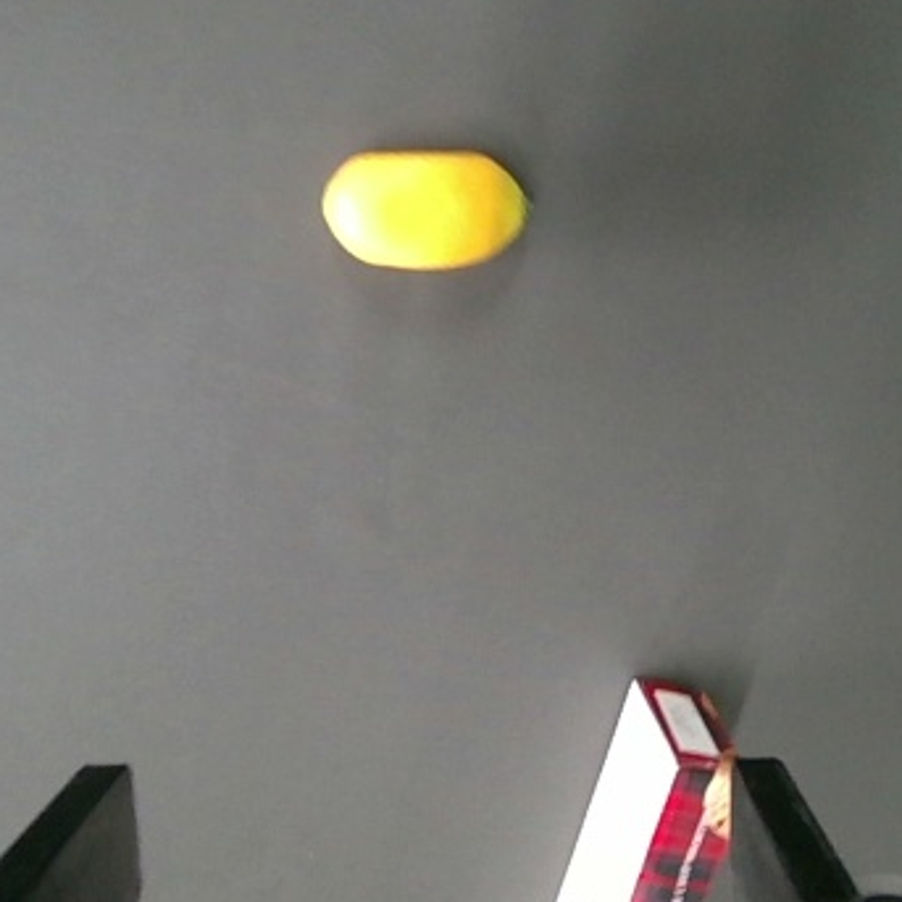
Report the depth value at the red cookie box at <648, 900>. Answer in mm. about 488 mm
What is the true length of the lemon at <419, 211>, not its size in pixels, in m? about 0.089 m
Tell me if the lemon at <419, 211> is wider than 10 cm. no
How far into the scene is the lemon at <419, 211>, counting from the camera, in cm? about 42.3 cm
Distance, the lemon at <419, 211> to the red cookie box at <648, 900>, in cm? about 33.9 cm
